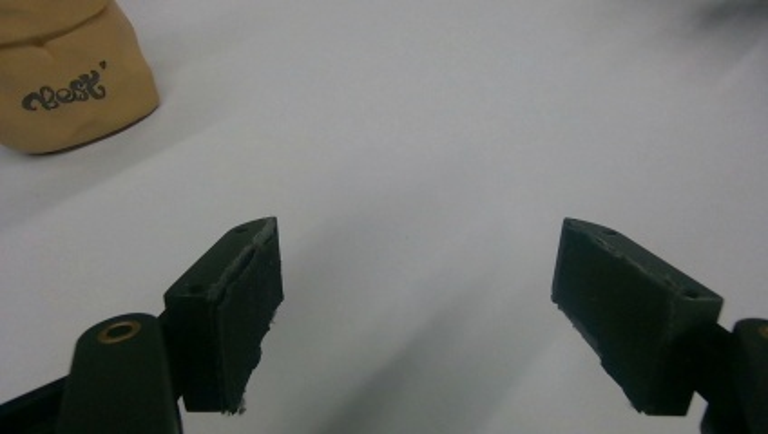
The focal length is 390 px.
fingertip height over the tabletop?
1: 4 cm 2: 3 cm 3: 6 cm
3
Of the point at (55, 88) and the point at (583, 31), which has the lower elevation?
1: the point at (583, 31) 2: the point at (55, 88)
1
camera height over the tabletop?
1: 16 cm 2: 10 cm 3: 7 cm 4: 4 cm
1
